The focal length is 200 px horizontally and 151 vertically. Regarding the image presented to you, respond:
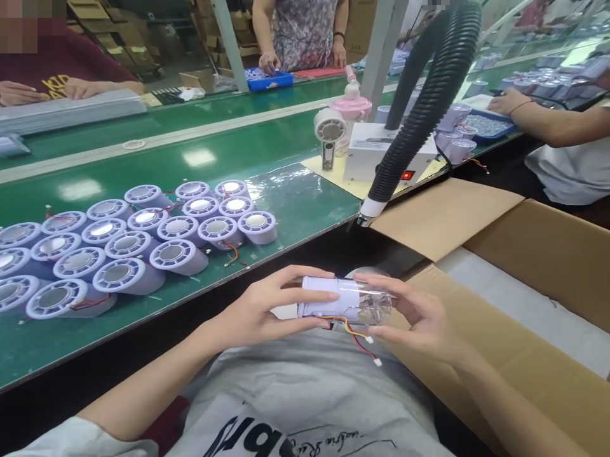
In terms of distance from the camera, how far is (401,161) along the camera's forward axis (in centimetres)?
20.4

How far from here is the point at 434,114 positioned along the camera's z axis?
16.5 cm

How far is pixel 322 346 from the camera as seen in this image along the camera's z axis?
14.98 inches

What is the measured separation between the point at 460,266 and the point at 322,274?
0.639 meters

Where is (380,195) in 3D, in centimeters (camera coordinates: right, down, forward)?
(9.0, -5.3, 23.8)

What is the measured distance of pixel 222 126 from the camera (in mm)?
681

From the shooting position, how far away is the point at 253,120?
70.4 centimetres

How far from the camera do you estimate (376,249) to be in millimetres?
1177

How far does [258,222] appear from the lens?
1.019ft

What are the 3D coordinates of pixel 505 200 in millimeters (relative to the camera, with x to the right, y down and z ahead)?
(457, -85, 450)

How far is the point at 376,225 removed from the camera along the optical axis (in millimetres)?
421

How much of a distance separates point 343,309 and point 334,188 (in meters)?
0.330

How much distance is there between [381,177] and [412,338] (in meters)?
0.219

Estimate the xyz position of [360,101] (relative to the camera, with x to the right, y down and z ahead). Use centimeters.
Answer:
(12.2, -37.0, 43.9)

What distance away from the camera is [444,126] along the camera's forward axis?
1.562 ft
